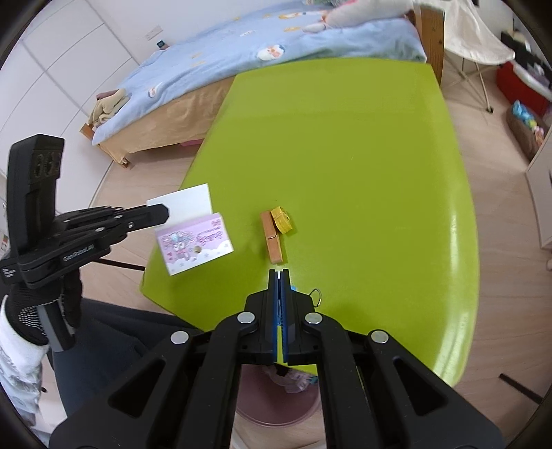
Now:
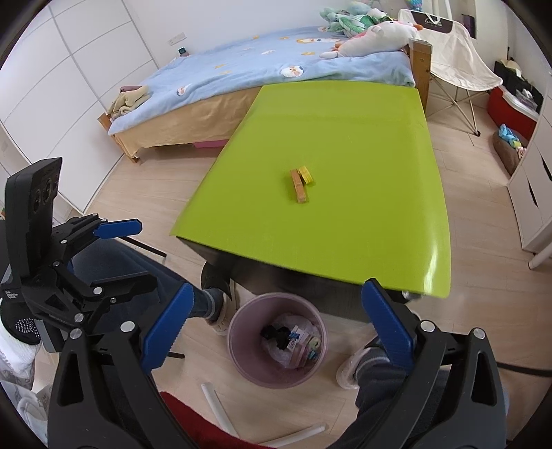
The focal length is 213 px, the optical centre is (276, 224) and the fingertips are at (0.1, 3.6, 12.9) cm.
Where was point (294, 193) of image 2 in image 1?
[266, 252]
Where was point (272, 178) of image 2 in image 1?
[238, 223]
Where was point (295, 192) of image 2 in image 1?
[267, 250]
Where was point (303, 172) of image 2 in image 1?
[277, 218]
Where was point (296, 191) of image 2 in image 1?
[268, 249]
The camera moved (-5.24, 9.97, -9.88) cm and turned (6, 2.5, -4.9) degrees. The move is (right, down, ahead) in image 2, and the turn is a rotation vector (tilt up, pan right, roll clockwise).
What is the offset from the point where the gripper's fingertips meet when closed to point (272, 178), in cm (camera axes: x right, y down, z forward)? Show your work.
Same point in image 1: (238, 223)
Lens distortion: small
With the camera's turn undone = (238, 223) rotated by (-6, -2.5, 4.9) degrees = (227, 242)
Disparity in y = 242 - 178 = 64 px
Pixels from centre = 242 - 224 = 18 px
Depth = (focal length · move down - pixels from centre · move ahead) / disparity = (213 · 9.97 - 18 · (-9.88)) / 64 = (2123.61 - (-177.84)) / 64 = 2301.45 / 64 = 36.0 cm
Right of the camera = (x - centre x) · depth / focal length = (272 - 276) · 36.0 / 213 = -0.7 cm
Down from the camera = (y - centre y) · depth / focal length = (178 - 224) · 36.0 / 213 = -7.8 cm
From the fingertips = (right, down, depth) - fingertips = (-0.7, -7.8, 36.0) - (0.1, 3.6, 12.9) = (-0.8, -11.4, 23.1) cm
Would closing now pinch that exact spot? no
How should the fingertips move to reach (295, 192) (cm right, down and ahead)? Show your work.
Same point in image 1: (267, 250)
Lens distortion: small
With the camera's turn undone = (267, 250) rotated by (-6, -2.5, 4.9) degrees = (254, 272)
Disparity in y = 272 - 192 = 80 px
Pixels from centre = 272 - 224 = 48 px
Depth = (focal length · move down - pixels from centre · move ahead) / disparity = (213 · 9.97 - 48 · (-9.88)) / 80 = (2123.61 - (-474.24)) / 80 = 2597.85 / 80 = 32.5 cm
Right of the camera = (x - centre x) · depth / focal length = (295 - 276) · 32.5 / 213 = 2.9 cm
Down from the camera = (y - centre y) · depth / focal length = (192 - 224) · 32.5 / 213 = -4.9 cm
From the fingertips = (right, down, depth) - fingertips = (2.9, -4.9, 32.5) - (0.1, 3.6, 12.9) = (2.8, -8.5, 19.6) cm
Would closing now pinch that exact spot? no
